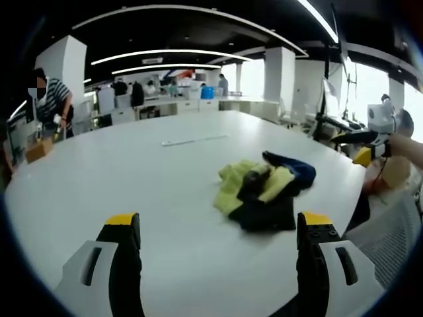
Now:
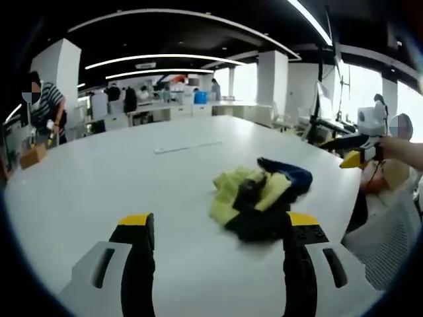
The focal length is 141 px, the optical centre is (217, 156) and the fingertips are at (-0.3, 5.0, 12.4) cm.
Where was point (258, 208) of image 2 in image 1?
[261, 199]
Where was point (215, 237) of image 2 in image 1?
[218, 227]
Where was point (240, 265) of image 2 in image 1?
[242, 257]
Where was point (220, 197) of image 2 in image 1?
[225, 189]
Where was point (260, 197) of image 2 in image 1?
[263, 188]
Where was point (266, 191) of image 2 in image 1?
[270, 183]
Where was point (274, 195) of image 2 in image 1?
[277, 188]
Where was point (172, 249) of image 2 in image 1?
[173, 240]
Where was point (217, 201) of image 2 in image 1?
[222, 192]
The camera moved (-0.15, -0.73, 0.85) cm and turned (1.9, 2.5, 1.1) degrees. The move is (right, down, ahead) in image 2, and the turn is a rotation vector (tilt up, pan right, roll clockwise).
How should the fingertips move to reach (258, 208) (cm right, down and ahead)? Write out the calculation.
In image 1: (261, 199)
Lens distortion: small
Corrected for the turn = (261, 199) rotated by (-1.9, -2.5, -1.1) degrees = (256, 203)
Disparity in y = 203 - 208 = -5 px, too small to triangulate
Depth ≈ 24.7 cm
Right of the camera ≈ 7.7 cm
Down from the camera ≈ 9.9 cm
Offset = (right, down, depth) - fingertips = (7.7, 9.9, 24.7) - (-0.3, 5.0, 12.4) = (8.0, 4.9, 12.3) cm
Between the fingers? no
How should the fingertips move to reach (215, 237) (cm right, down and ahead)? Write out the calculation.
In image 1: (218, 227)
Lens distortion: too large to triangulate
Depth ≈ 21.3 cm
Right of the camera ≈ -0.4 cm
Down from the camera ≈ 14.0 cm
Offset = (right, down, depth) - fingertips = (-0.4, 14.0, 21.3) - (-0.3, 5.0, 12.4) = (-0.1, 9.0, 8.9) cm
Between the fingers? no
